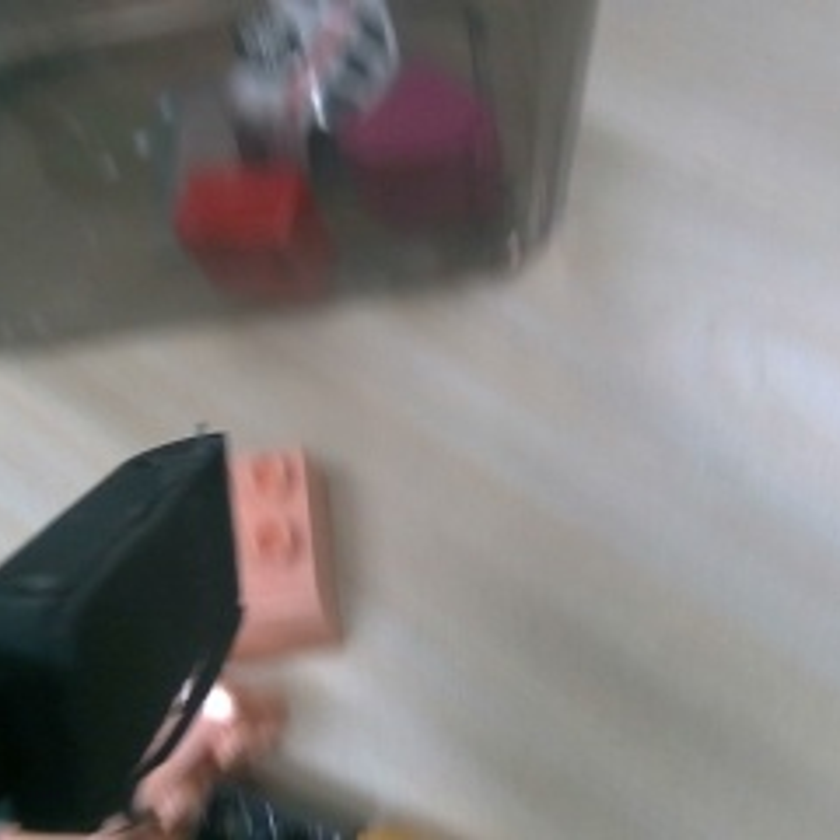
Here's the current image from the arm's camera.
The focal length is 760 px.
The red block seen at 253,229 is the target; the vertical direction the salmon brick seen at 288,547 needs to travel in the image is up.
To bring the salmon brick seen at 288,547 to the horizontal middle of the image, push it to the right.
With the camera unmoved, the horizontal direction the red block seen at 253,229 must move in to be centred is right.
